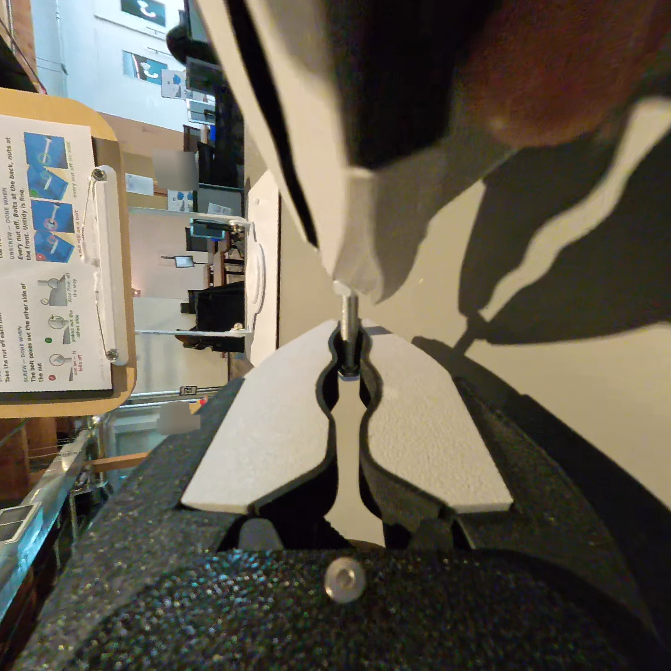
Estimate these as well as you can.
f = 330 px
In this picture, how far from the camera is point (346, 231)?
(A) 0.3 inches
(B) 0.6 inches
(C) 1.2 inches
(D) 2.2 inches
D
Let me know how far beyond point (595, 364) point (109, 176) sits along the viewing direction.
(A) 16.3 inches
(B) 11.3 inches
B
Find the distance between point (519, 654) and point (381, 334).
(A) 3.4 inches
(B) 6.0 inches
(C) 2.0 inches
A
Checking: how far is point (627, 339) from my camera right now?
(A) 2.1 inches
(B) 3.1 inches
B
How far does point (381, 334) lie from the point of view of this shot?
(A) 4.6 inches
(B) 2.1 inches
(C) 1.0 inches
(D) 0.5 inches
A
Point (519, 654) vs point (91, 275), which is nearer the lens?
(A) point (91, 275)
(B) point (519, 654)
B
